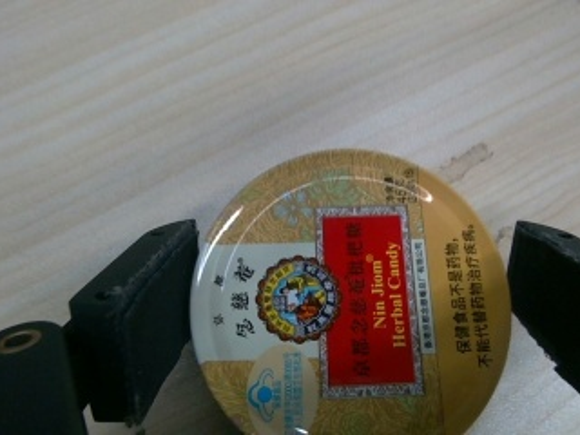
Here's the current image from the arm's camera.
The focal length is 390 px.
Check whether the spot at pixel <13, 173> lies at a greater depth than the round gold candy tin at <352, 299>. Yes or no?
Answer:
Yes
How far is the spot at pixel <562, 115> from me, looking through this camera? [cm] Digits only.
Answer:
11.8
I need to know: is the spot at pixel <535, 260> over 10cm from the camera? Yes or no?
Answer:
No
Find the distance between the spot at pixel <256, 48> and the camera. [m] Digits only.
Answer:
0.131
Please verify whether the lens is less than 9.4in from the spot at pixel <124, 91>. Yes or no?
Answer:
Yes
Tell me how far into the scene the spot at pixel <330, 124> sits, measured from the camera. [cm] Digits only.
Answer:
12.2
